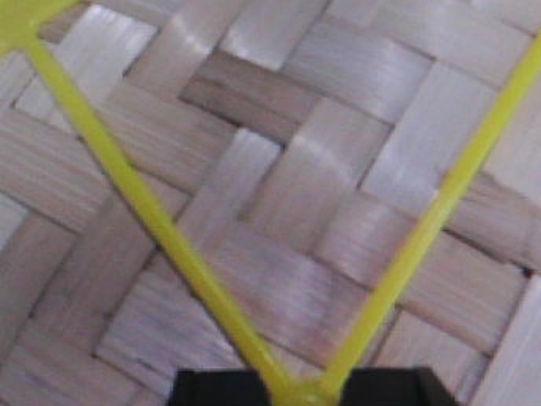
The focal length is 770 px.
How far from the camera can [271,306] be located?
0.434 ft

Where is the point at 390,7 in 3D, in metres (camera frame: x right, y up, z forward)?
(0.024, 0.039, 0.153)

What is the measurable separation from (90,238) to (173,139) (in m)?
0.024

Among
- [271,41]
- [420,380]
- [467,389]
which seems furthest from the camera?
[271,41]

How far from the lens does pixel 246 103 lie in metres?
0.146

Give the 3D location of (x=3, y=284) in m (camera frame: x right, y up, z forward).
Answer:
(-0.048, -0.015, 0.143)

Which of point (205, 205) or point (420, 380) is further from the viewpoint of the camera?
point (205, 205)

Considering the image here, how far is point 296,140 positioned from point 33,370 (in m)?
0.062

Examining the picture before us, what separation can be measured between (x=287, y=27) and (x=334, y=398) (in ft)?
0.235

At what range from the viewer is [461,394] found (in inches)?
5.04

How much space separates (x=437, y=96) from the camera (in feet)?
0.476

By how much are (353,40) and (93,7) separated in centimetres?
5.4

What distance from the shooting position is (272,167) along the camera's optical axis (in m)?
0.141

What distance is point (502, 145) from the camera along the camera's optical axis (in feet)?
0.462

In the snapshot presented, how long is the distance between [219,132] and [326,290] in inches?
1.42

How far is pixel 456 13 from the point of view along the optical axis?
15.3cm

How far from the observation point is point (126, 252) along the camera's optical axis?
0.139m

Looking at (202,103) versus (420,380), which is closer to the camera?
(420,380)

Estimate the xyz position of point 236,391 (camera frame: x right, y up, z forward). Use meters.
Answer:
(-0.005, -0.025, 0.104)

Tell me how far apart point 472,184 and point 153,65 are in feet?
0.214

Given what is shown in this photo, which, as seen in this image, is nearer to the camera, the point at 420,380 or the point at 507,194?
the point at 420,380

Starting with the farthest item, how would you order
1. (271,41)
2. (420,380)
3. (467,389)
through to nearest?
1. (271,41)
2. (467,389)
3. (420,380)

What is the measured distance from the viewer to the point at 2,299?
142 mm
